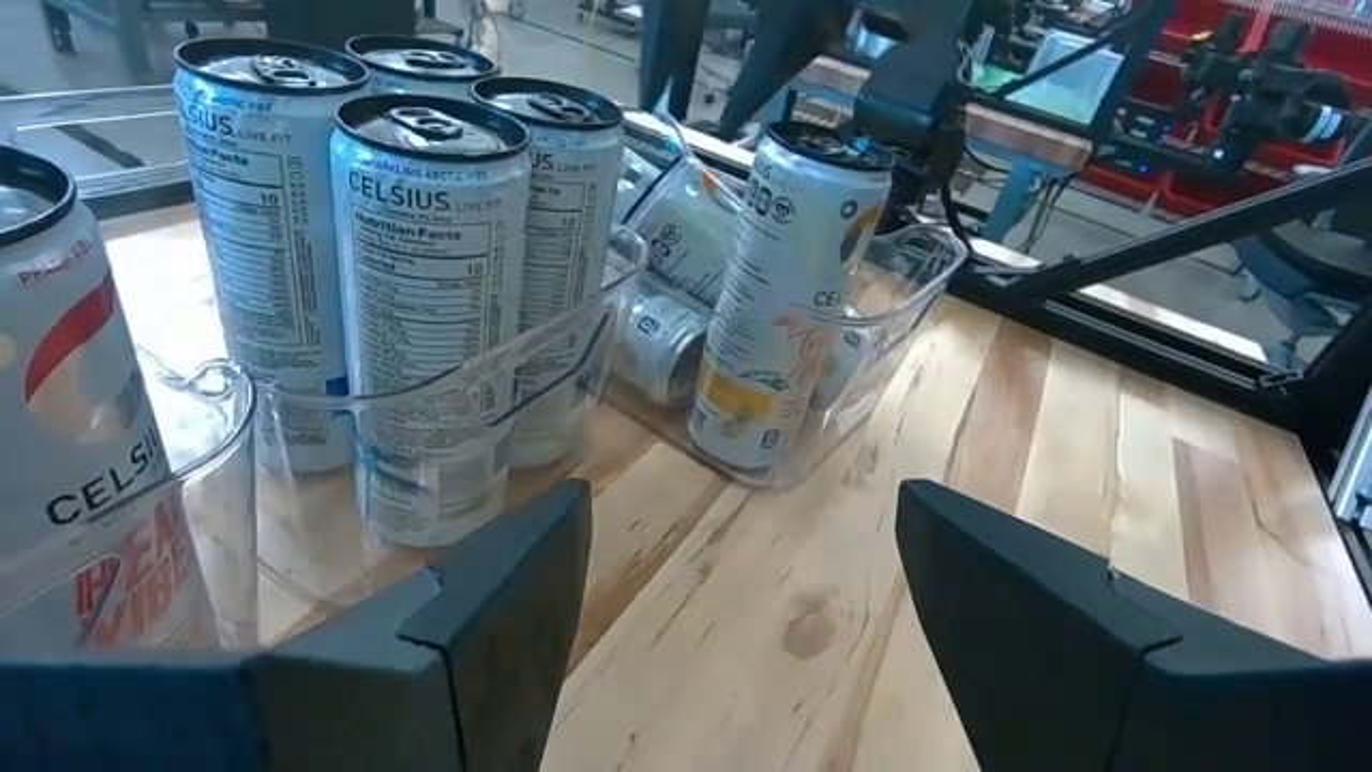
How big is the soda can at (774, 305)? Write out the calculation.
Actual span ≈ 15.8 cm
Opposite edges: (720, 459), (836, 131)
Apparent span = √((836 − 720)² + (459 − 131)²) = 348 px
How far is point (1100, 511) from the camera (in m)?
0.384
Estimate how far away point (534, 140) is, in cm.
22.7
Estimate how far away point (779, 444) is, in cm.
33.7
